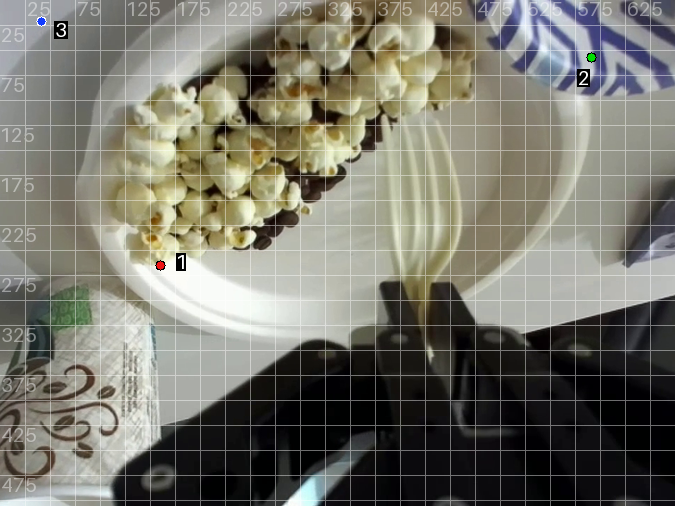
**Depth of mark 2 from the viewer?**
About 17.5 cm.

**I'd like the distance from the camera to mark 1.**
About 24.4 cm.

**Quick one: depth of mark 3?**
About 16.9 cm.

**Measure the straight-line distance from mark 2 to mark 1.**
About 19.6 cm.

